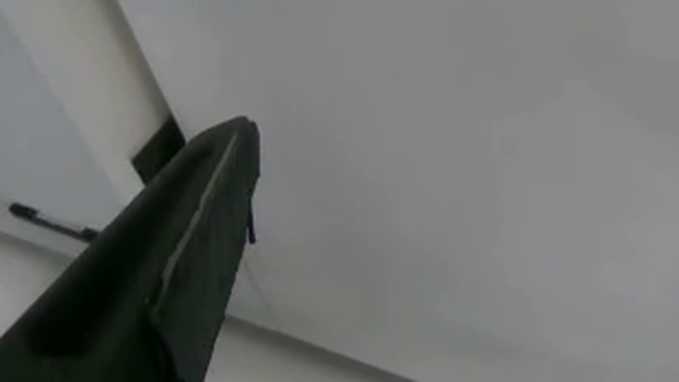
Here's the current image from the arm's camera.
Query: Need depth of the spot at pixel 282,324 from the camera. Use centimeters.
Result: 65.0 cm.
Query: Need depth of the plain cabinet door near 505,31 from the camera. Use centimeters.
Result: 29.1 cm.
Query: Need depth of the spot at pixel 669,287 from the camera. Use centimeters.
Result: 34.8 cm.
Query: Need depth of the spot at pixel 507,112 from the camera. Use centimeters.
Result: 32.5 cm.
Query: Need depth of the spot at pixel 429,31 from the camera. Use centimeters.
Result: 31.1 cm.
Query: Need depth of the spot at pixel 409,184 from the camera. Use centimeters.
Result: 40.4 cm.
